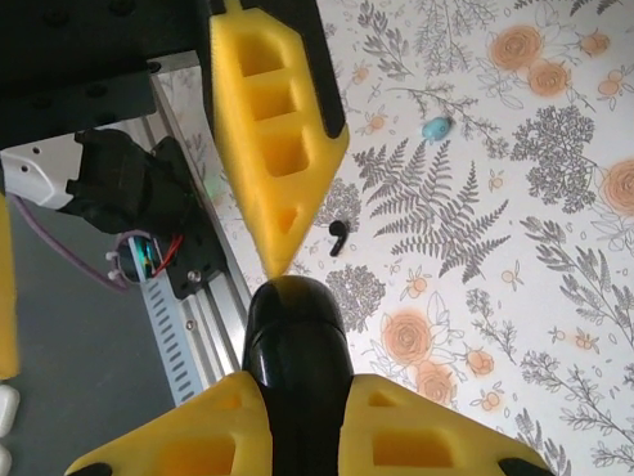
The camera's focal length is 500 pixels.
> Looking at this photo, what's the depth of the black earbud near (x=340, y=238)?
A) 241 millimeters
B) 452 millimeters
B
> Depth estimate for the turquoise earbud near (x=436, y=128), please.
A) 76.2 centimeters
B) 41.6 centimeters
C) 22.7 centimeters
B
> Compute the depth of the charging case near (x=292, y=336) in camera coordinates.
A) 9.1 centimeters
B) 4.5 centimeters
A
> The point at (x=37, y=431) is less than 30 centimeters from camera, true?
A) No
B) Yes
A
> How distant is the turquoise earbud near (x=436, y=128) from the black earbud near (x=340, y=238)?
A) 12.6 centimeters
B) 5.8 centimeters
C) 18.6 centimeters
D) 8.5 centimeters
A
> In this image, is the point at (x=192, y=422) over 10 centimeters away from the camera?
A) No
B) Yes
A
